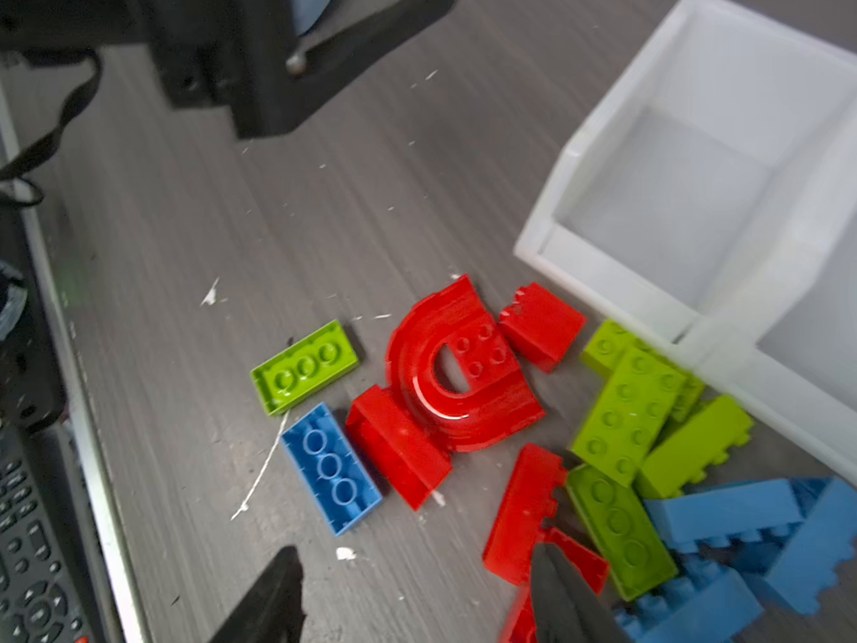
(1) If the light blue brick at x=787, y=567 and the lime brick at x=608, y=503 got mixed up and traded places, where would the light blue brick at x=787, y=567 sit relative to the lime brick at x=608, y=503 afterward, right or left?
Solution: Left.
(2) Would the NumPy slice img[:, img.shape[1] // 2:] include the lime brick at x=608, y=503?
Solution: Yes.
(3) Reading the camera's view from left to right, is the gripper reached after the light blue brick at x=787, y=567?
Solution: No.
